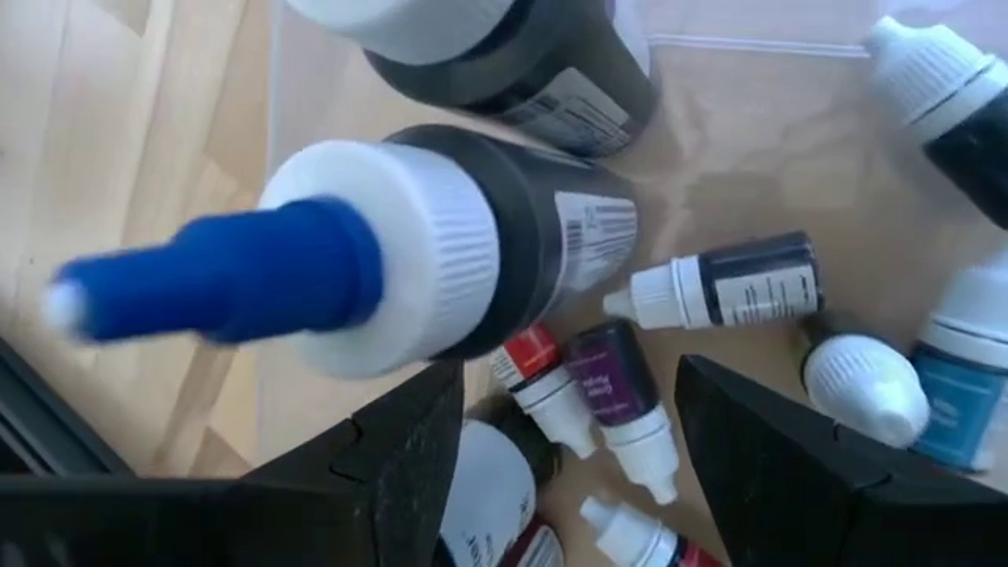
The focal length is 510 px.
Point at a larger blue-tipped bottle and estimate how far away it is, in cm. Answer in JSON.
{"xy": [363, 259], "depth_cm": 5.6}
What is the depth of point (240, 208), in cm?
19.6
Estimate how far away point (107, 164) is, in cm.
22.1
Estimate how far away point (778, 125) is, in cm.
12.5
